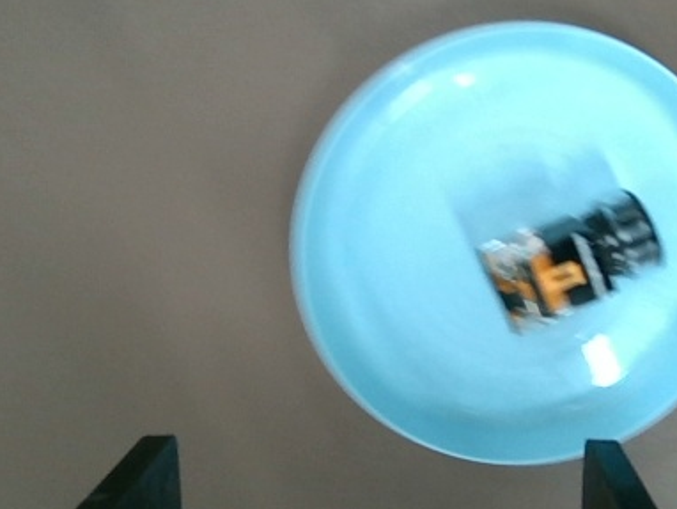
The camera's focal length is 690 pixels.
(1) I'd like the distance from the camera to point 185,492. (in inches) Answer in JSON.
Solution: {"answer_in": 13.3}
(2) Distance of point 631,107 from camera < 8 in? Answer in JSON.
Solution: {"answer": false}
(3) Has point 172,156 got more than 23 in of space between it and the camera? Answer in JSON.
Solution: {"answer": false}
